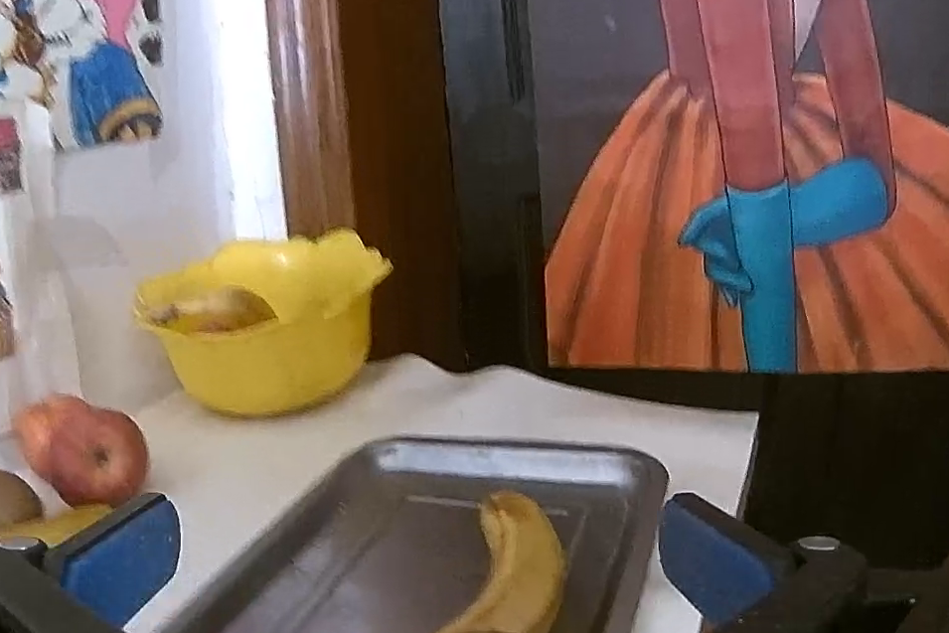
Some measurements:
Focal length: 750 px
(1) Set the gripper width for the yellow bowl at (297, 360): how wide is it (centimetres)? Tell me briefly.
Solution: The yellow bowl at (297, 360) is approximately 17.0 cm in width.
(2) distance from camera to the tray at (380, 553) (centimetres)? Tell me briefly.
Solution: From where the picture was taken, the tray at (380, 553) is about 40.2 cm away.
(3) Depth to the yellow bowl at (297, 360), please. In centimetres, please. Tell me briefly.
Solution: The distance between the lens and the yellow bowl at (297, 360) is 56.7 cm.
